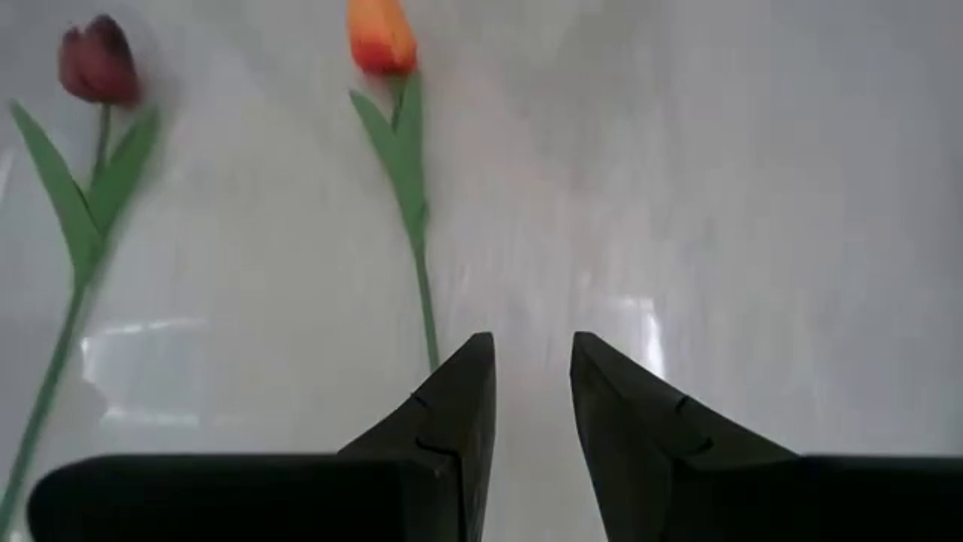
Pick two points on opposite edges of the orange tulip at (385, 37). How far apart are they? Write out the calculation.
Real span ≈ 3.5 cm
Endpoints: (349, 37), (413, 37)
Span in pixels = 413 - 349 = 64 px
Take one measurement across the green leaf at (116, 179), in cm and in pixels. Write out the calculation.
Real span ≈ 7.6 cm
Endpoints: (93, 218), (158, 111)
Span in pixels = sqrt((158 - 93)^2 + (218 - 111)^2) = 125 px
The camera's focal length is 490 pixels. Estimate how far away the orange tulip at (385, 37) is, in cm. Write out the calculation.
Depth = focal length * real span / span in pixels = 490 * 3.5 / 64 = 26.8 cm
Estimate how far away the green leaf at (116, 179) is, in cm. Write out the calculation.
Depth = focal length * real span / span in pixels = 490 * 7.6 / 125 = 29.8 cm
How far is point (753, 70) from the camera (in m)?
0.259
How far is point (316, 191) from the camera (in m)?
0.274
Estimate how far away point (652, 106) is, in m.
0.261
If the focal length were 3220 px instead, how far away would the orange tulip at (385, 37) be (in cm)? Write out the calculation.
Depth = focal length * real span / span in pixels = 3220 * 3.5 / 64 = 176.1 cm
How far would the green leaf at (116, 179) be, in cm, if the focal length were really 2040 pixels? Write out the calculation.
Depth = focal length * real span / span in pixels = 2040 * 7.6 / 125 = 124.0 cm
